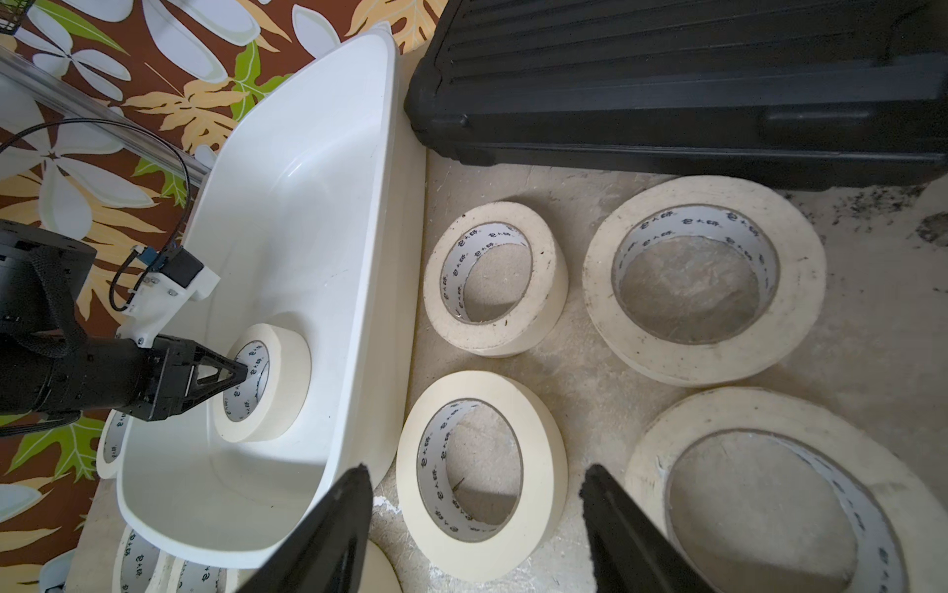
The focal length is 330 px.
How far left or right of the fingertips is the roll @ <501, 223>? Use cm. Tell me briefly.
2.2cm right, roughly.

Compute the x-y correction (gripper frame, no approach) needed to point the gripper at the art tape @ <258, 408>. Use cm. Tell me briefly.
Shift 21.8cm left and 15.8cm down.

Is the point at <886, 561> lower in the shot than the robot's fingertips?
Yes.

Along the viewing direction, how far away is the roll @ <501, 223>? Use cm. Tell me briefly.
The depth is 26.7cm.

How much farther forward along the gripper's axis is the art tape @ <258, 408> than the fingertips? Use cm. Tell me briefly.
I'd say 18.9cm.

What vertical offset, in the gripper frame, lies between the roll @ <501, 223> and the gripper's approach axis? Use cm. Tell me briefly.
The roll @ <501, 223> is 1.7cm up.

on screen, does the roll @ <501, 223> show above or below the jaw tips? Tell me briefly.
In the picture, the roll @ <501, 223> is above the jaw tips.

